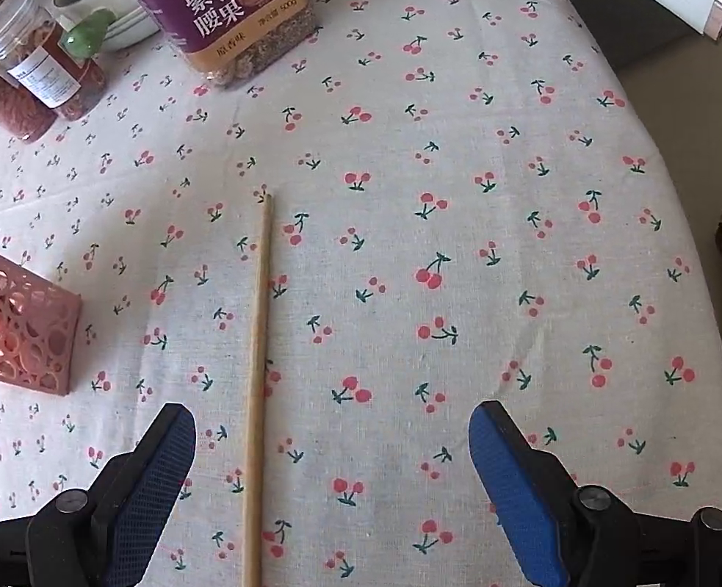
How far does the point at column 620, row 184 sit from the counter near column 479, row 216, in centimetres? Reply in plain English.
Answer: The counter near column 479, row 216 and the point at column 620, row 184 sit about 7.8cm from each other.
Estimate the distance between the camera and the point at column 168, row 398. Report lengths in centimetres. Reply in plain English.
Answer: The camera is separated from the point at column 168, row 398 by 21.7cm.
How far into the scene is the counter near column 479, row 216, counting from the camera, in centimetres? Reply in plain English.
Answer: The z-distance from the camera to the counter near column 479, row 216 is 21.1cm.
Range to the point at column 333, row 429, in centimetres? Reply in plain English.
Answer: As far as I can tell, the point at column 333, row 429 is 19.4cm from the camera.
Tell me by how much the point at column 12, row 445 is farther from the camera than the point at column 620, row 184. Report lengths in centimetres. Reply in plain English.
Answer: Relative to the point at column 620, row 184, the point at column 12, row 445 is further back by 3.5cm.
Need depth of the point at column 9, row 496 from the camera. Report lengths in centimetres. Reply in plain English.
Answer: Looking through the camera, the point at column 9, row 496 is about 22.0cm away.
